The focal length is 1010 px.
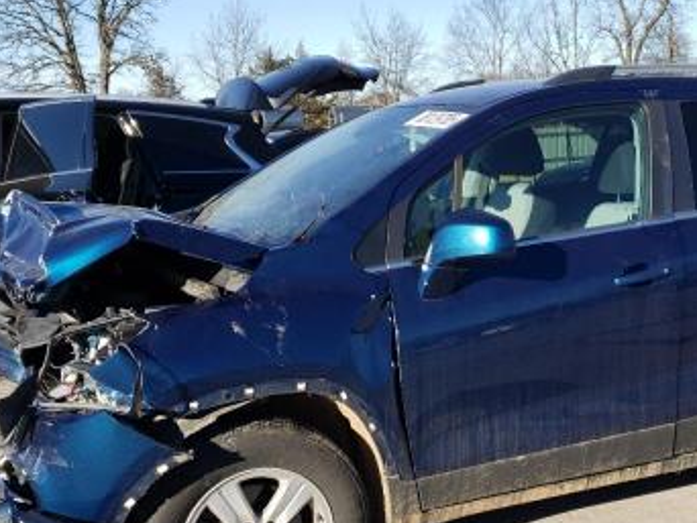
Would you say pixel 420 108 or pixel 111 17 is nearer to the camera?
pixel 420 108

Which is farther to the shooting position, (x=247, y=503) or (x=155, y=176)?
(x=155, y=176)

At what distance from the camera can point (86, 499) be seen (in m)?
3.07

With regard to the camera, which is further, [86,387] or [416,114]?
[416,114]

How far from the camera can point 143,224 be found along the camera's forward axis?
327 centimetres

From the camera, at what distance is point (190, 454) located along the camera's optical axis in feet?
10.2

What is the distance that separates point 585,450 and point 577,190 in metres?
1.02

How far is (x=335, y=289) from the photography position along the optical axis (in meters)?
3.38

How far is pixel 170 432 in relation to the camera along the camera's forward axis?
123 inches

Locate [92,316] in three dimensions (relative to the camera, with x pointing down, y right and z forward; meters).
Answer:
(0.18, -0.82, 3.38)

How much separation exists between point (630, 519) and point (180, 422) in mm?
2179

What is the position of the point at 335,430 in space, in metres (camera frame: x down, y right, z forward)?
(0.58, -0.05, 3.45)

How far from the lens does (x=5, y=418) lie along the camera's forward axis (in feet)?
11.5

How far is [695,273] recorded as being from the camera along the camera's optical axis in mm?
3865

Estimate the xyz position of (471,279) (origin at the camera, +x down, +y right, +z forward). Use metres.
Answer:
(0.06, 0.43, 3.52)

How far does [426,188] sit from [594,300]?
744mm

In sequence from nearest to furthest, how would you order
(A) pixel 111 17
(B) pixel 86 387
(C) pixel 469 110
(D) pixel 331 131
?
(B) pixel 86 387 → (C) pixel 469 110 → (D) pixel 331 131 → (A) pixel 111 17

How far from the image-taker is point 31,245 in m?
3.47

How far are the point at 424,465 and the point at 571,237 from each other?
1.02m

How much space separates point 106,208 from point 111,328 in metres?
0.62

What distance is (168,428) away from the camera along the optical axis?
3.14 metres

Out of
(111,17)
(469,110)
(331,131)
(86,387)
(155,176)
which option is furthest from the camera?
(111,17)

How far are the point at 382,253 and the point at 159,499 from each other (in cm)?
109
